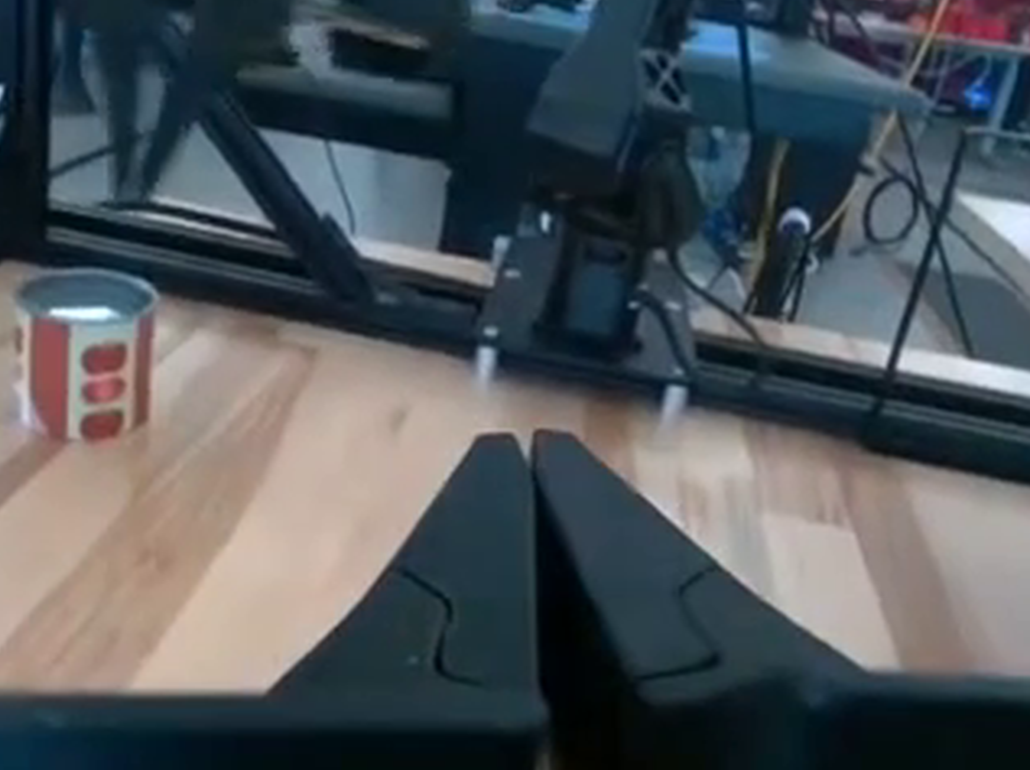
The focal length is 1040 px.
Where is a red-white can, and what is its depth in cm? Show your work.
Pixel: (86, 310)
Edges: (87, 271), (87, 440)
Size in pixels = 440 - 271 = 169 px
Physical size ≈ 8.1 cm
Depth = focal length × physical size / size in pixels = 1040 × 8.1 / 169 = 49.8 cm
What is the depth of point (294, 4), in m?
0.338
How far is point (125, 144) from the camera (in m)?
0.327
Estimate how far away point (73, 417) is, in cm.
46.7
